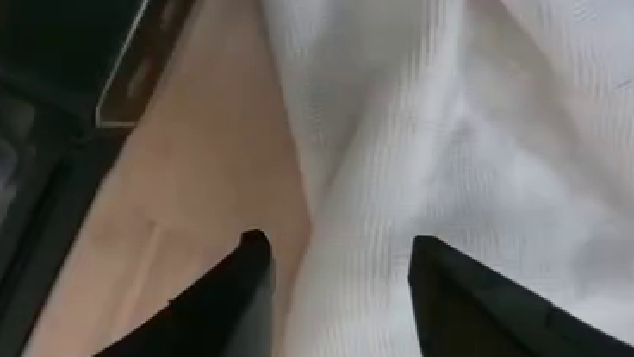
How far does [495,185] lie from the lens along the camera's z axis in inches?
7.15

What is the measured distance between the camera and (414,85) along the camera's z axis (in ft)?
0.54

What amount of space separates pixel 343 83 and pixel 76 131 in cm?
8.0

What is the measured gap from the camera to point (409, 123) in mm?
165

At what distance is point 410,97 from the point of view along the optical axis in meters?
0.16

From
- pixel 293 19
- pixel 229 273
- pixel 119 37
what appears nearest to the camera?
pixel 229 273

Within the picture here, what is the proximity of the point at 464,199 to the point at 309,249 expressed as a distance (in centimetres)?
5.2

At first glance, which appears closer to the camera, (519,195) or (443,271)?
(443,271)

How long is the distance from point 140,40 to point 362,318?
0.10 metres

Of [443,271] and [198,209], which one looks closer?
[443,271]

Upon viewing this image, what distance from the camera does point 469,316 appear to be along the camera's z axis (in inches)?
3.14

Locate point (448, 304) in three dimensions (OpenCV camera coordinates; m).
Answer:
(0.020, 0.019, 0.087)

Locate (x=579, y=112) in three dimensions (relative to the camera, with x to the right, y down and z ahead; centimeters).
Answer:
(8.4, -2.1, 17.9)

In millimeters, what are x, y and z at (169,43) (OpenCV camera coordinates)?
(-42, -38, 157)

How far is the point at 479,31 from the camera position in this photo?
0.18 metres

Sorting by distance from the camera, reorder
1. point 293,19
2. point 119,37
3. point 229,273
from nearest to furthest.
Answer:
point 229,273, point 119,37, point 293,19

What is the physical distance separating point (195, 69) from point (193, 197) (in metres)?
0.04

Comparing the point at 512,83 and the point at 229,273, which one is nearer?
the point at 229,273

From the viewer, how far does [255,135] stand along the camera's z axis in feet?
0.57

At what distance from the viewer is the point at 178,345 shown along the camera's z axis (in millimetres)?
64

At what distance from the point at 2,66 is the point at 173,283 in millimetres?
86

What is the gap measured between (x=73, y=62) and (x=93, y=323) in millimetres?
93

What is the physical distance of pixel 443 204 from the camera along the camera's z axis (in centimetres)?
17.7
